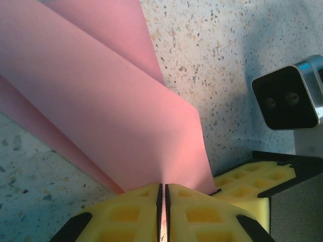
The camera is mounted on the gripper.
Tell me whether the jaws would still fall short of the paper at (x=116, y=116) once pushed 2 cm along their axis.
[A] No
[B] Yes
[A]
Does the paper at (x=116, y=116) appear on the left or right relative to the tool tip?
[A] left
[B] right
[A]
